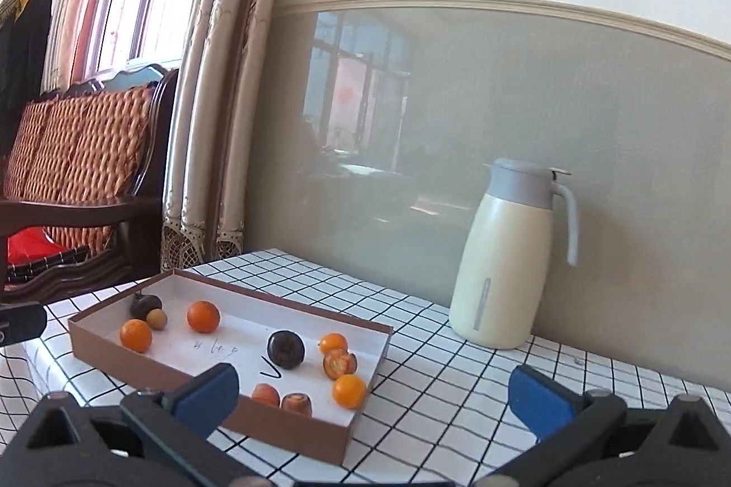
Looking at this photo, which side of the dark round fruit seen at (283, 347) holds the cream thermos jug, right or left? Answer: right
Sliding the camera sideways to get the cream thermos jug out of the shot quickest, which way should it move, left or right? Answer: left
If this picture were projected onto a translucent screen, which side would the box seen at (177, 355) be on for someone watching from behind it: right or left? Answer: right
